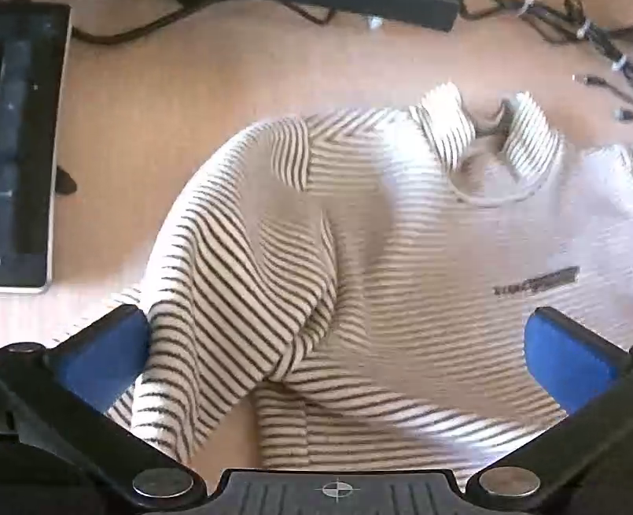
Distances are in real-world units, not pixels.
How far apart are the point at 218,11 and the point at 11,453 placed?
363mm

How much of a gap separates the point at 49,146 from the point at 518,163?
0.233 m

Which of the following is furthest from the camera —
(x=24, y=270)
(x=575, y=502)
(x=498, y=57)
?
(x=498, y=57)

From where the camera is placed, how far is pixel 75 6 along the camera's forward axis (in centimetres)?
33.0

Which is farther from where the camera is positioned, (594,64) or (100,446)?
(594,64)

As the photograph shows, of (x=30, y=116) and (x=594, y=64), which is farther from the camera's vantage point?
(x=594, y=64)

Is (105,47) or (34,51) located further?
(105,47)

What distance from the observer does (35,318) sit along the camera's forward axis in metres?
0.223

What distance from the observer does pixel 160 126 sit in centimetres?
30.0

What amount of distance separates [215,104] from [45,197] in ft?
0.420

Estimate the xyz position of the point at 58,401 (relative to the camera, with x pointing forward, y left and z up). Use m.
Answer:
(0.080, 0.039, -0.023)

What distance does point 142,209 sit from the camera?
10.58 inches

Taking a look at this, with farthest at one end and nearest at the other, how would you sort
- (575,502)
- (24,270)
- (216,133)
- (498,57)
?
(498,57) > (216,133) > (24,270) > (575,502)

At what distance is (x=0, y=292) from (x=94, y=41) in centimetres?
17.2

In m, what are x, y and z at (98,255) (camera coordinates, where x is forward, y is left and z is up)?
(0.248, 0.097, -0.001)

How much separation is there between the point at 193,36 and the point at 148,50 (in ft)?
0.113

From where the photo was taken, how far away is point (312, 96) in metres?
0.349

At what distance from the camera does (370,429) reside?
205 mm

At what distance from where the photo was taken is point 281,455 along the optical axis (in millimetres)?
197

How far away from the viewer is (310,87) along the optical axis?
1.156ft

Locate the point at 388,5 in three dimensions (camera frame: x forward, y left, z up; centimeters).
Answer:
(24.9, -3.3, 11.5)

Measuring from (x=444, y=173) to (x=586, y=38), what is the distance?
34.6cm

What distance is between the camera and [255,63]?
350 millimetres
